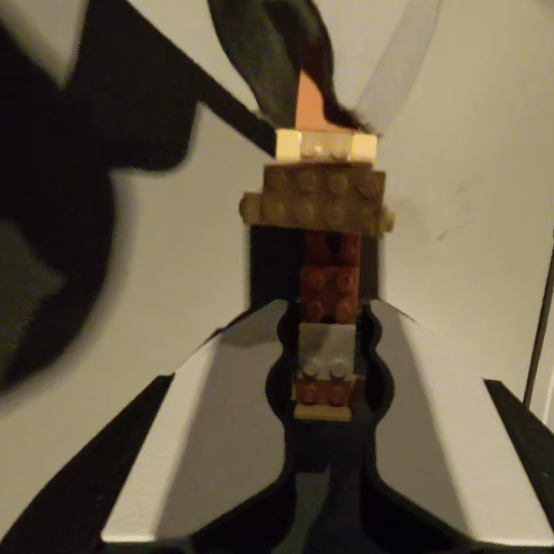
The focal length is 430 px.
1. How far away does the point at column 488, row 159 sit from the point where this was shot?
About 15.4 centimetres.
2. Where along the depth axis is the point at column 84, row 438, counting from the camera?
About 15.9 centimetres.
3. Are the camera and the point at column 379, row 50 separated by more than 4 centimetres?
Yep.
